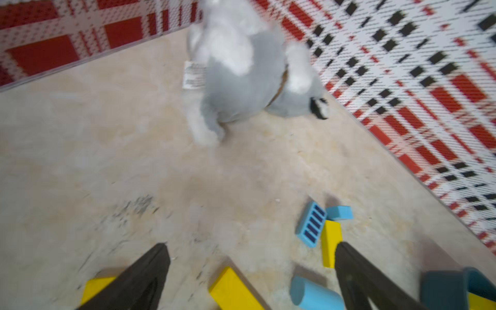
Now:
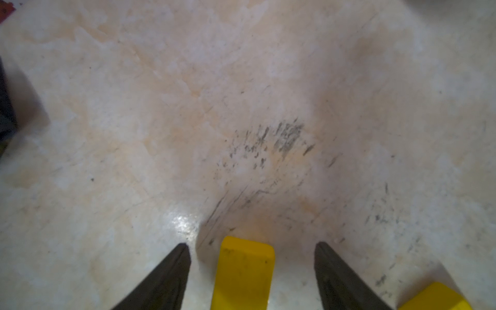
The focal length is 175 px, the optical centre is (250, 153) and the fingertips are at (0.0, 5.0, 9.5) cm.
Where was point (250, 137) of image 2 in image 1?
[117, 208]
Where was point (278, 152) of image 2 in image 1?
[136, 214]
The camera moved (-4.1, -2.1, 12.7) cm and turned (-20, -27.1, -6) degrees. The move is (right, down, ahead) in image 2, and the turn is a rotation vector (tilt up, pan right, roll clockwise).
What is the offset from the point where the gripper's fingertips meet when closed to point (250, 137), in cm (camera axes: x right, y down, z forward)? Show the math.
In image 1: (117, 208)
Lens distortion: small
Without the rotation = (117, 208) rotated by (20, 27.1, 6) degrees = (220, 133)
Shift in x = 220 − 250 = -30 px
Pixels from centre = 220 − 250 = -30 px
Depth = (focal length × move right − pixels from centre × move ahead) ÷ shift = (175 × (-4.1) − (-30) × 12.7) ÷ (-30) = (-717.5 − (-381)) ÷ (-30) = -336.5 ÷ (-30) = 11.2 cm
Right of the camera = (x − centre x) × depth ÷ focal length = (250 − 250) × 11.2 ÷ 175 = 0.0 cm
Down from the camera = (y − centre y) × depth ÷ focal length = (137 − 153) × 11.2 ÷ 175 = -1.0 cm
From the fingertips = (right, down, depth) − fingertips = (0.0, -1.0, 11.2) − (0.0, 5.0, 9.5) = (0.0, -6.0, 1.7) cm
Between the fingers? no
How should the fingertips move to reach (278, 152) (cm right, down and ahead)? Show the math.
In image 1: (136, 214)
Lens distortion: small
Without the rotation = (136, 214) rotated by (20, 27.1, 6) degrees = (233, 140)
Shift in x = 233 − 278 = -45 px
Pixels from centre = 233 − 250 = -17 px
Depth = (focal length × move right − pixels from centre × move ahead) ÷ shift = (175 × (-4.1) − (-17) × 12.7) ÷ (-45) = (-717.5 − (-215.9)) ÷ (-45) = -501.6 ÷ (-45) = 11.1 cm
Right of the camera = (x − centre x) × depth ÷ focal length = (278 − 250) × 11.1 ÷ 175 = 1.8 cm
Down from the camera = (y − centre y) × depth ÷ focal length = (152 − 153) × 11.1 ÷ 175 = -0.1 cm
From the fingertips = (right, down, depth) − fingertips = (1.8, -0.1, 11.1) − (0.0, 5.0, 9.5) = (1.8, -5.1, 1.6) cm
Between the fingers? no
